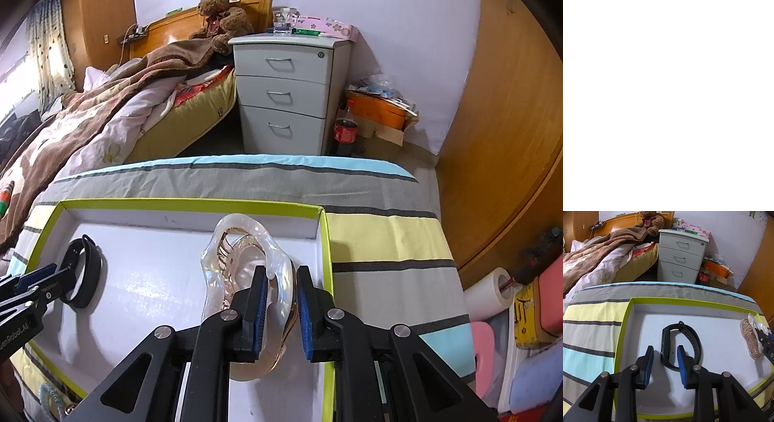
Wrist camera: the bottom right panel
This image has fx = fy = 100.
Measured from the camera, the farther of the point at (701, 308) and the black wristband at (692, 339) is the point at (701, 308).
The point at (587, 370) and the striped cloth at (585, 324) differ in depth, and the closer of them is the point at (587, 370).
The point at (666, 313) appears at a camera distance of 0.167 m.
